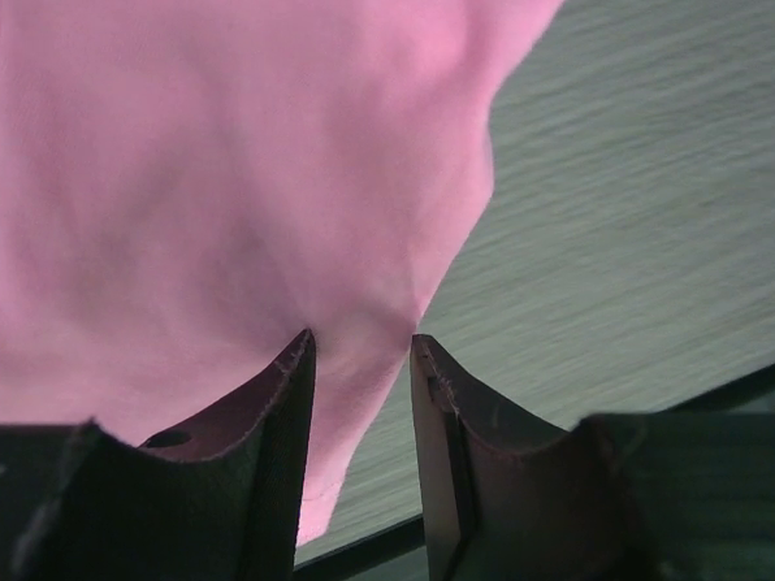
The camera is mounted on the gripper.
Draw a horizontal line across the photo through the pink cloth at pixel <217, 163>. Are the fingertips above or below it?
Below.
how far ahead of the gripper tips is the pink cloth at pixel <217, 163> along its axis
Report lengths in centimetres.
1.8 cm.
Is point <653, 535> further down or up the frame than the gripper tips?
Down.
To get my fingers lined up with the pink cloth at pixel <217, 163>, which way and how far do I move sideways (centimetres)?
Left 3.4 cm.
